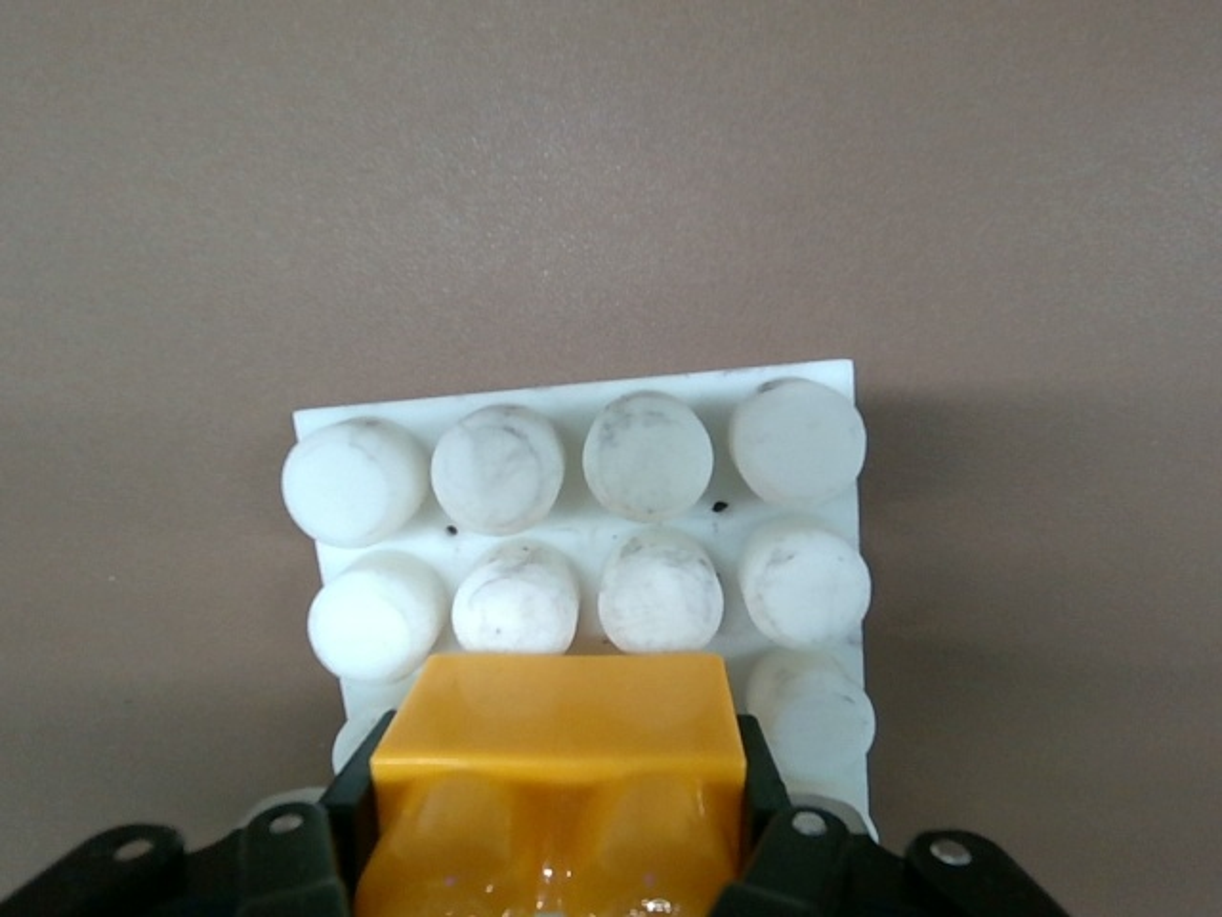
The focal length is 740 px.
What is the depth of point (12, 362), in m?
0.17
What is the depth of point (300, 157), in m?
0.16
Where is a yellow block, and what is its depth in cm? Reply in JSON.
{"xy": [554, 765], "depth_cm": 11.9}
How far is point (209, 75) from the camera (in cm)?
16.1
